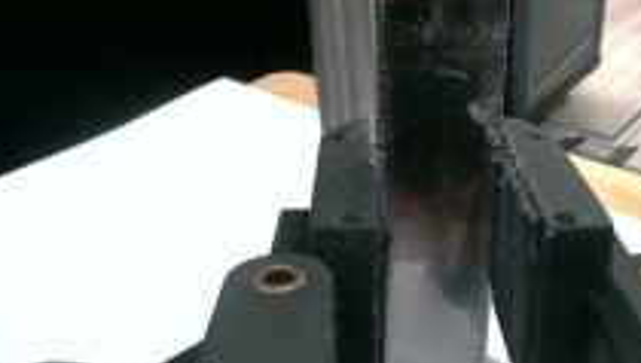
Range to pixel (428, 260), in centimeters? About 8.6 cm.
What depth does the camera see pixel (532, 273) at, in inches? About 3.0 in.
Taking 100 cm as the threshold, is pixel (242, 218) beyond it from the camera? No.
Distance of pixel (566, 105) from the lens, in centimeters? About 203.6 cm.
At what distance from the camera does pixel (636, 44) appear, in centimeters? About 238.4 cm.
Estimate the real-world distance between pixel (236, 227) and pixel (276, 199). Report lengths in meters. About 0.035 m.
